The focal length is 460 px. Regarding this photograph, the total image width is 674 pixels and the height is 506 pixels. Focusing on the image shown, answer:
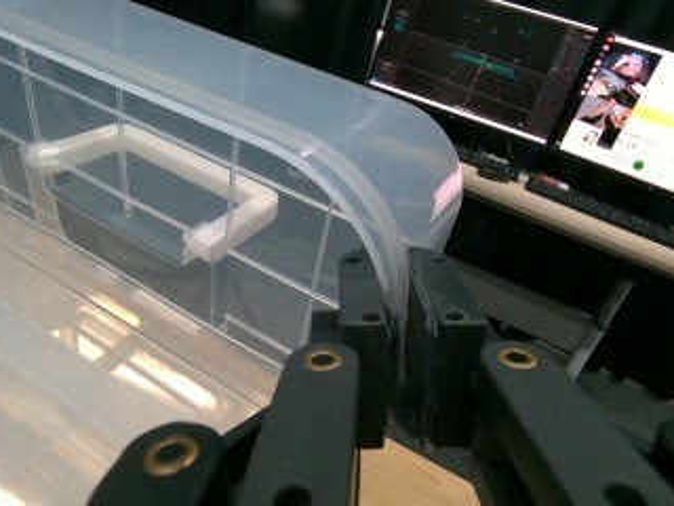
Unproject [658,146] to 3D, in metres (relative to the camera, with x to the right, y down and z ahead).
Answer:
(0.913, -0.303, 1.261)

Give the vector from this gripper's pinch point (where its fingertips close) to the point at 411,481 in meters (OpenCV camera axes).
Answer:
(0.051, 0.189, 0.277)

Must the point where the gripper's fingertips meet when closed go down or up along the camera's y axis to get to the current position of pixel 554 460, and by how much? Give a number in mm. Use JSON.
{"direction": "down", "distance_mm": 17}

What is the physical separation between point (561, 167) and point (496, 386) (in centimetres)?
159.2

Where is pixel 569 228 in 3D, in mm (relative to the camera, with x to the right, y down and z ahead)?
(524, -55, 1010)

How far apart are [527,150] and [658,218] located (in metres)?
0.46

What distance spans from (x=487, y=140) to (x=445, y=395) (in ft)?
5.18

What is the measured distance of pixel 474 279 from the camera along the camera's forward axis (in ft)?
5.28

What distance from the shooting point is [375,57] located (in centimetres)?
155.6

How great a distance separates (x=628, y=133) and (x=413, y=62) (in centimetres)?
69.1

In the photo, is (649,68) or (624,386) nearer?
(649,68)

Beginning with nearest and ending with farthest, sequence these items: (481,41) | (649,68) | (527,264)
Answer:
1. (649,68)
2. (481,41)
3. (527,264)

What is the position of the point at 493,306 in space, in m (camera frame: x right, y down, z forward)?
(0.560, 0.191, 1.613)

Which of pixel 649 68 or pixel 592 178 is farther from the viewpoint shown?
pixel 592 178

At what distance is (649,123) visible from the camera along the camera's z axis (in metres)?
1.25

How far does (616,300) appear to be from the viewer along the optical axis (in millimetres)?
1408

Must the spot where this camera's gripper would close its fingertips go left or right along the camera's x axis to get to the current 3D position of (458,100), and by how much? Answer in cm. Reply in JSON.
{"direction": "right", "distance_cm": 38.6}

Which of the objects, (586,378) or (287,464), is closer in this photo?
(287,464)

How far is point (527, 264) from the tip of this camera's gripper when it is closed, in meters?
1.90

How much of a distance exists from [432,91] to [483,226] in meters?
0.60

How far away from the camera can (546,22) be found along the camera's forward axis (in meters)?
1.32

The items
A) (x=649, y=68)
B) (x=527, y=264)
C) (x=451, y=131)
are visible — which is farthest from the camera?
(x=527, y=264)

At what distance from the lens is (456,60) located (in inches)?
57.37

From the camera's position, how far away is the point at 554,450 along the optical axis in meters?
0.05

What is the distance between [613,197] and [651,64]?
1.330 ft

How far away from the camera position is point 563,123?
4.420 feet

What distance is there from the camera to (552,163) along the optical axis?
1.47 metres
